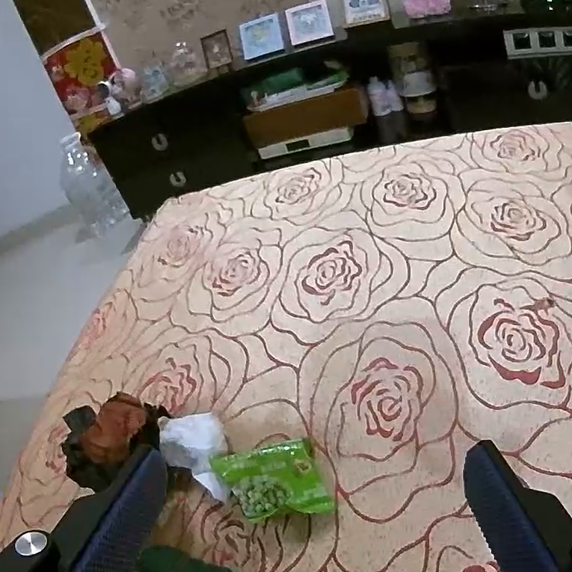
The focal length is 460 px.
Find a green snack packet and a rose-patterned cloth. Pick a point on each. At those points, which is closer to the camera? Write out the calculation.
Green snack packet: pixel (271, 481), depth ≈ 24.1 cm
Rose-patterned cloth: pixel (520, 288), depth ≈ 30.5 cm
Comparison: 24.1 < 30.5
Answer: green snack packet
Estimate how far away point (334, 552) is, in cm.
21.6
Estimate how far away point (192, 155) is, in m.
1.32
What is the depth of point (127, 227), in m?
1.69
